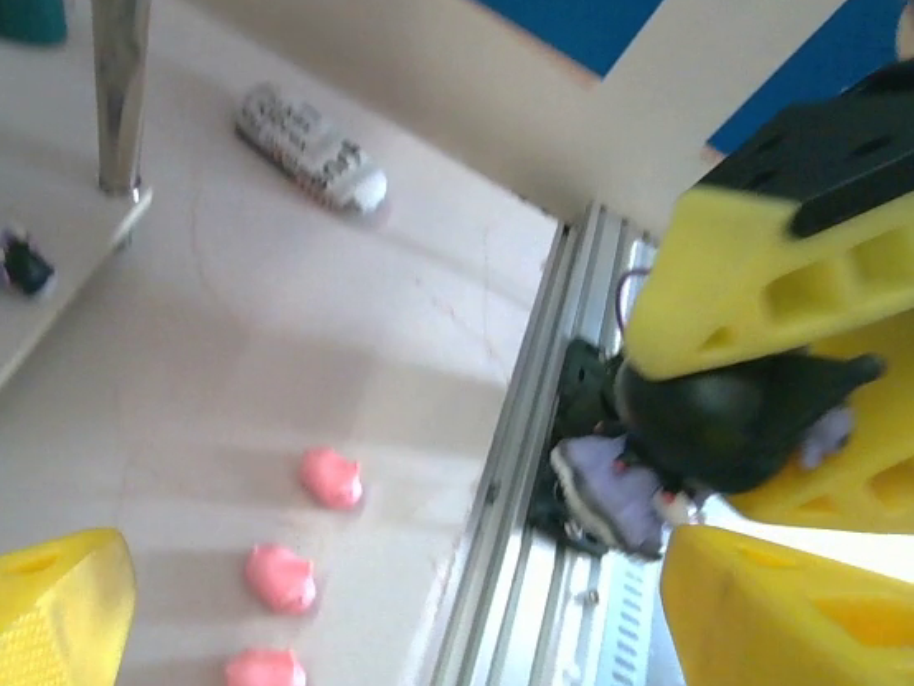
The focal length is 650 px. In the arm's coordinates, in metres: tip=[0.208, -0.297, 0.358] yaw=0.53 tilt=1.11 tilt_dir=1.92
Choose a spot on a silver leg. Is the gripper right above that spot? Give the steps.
Silver leg: at (119, 58)
Where the gripper would land: below the picture
Gap right in the picture ≈ -0.107 m
Gap up in the picture ≈ 0.307 m
Picture right, in the arm's axes = (cos(yaw), sin(yaw)) = (cos(0.53), sin(0.53)) = (0.863, 0.506)
Picture up, in the arm's axes = (-sin(yaw), cos(yaw)) = (-0.506, 0.863)
Move = gap right × picture right + gap up × picture up = -0.107 × (0.863, 0.506) + 0.307 × (-0.506, 0.863) = (-0.248, 0.211) m
Target = tip + move = (0.208, -0.297) + (-0.248, 0.211) = (-0.040, -0.086) m
Distance to move = √((-0.248)² + 0.211²) = 0.326 m
Lined up (within 0.02 m)? 0.326 ≥ 0.02, so no
